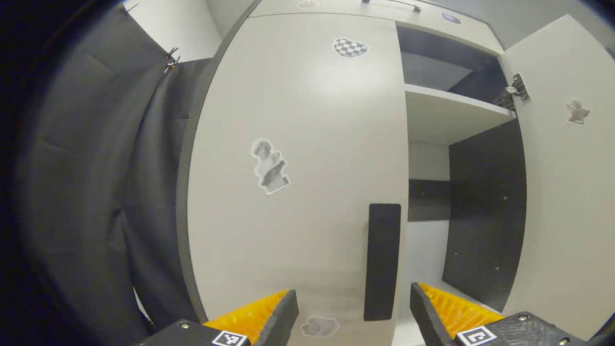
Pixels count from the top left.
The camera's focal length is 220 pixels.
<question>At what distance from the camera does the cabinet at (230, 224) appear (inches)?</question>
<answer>9.1 inches</answer>
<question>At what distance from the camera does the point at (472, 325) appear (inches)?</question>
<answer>2.4 inches</answer>
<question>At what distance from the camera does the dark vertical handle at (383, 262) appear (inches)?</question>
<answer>7.3 inches</answer>
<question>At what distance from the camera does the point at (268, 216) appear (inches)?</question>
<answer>9.1 inches</answer>
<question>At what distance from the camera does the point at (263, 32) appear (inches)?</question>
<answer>10.8 inches</answer>
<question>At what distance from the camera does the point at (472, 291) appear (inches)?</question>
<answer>13.2 inches</answer>
